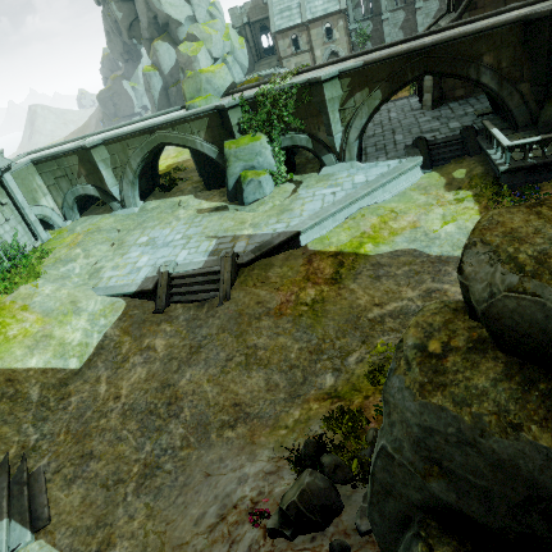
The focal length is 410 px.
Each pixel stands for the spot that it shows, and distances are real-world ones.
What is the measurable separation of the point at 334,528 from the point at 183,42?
53.5 m

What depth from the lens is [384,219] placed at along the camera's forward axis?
1870 cm

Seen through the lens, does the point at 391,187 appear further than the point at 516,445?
Yes

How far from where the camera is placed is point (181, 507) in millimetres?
9915

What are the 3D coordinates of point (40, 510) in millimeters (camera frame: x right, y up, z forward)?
(-6200, -6111, 10568)

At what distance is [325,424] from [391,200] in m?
12.7

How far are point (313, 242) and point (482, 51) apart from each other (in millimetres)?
11434

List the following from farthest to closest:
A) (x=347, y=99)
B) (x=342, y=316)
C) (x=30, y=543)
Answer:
1. (x=347, y=99)
2. (x=342, y=316)
3. (x=30, y=543)

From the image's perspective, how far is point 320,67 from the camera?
75.4ft

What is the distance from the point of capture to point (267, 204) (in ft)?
68.7

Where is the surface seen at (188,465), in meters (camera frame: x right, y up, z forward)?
(-2.38, -5.07, 11.14)

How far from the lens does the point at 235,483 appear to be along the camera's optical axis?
9.89 meters

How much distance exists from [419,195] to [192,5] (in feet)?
146

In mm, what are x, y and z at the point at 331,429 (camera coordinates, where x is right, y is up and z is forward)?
(1277, -3657, 10200)

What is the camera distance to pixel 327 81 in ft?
65.6

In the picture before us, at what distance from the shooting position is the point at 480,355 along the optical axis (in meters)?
3.58

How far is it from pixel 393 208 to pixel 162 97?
4473cm

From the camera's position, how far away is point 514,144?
17078 mm

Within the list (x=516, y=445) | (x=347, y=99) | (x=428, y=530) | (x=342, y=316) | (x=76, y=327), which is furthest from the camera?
(x=347, y=99)

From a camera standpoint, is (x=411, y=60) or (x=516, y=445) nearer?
(x=516, y=445)

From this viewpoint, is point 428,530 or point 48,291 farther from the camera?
point 48,291

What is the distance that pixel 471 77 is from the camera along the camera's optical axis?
19236 millimetres

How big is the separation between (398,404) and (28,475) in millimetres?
12153
